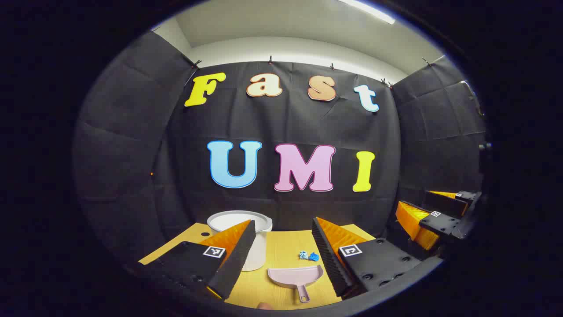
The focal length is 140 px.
Comparing how far the surface at (319,84) and the blue trash at (314,257) are from the camera, the farther is the surface at (319,84).
Between the surface at (256,126) and the desktop at (281,255), the nearer to the camera turns out to be the desktop at (281,255).
Relative to the camera, the garbage bin at (256,251) sits at a depth of 38.6 cm.
The z-distance from the camera to the surface at (244,178) is 76.4 cm.
The picture puts the surface at (323,126) at a depth of 78.5 cm.
The picture puts the surface at (274,116) at a depth of 77.5 cm.
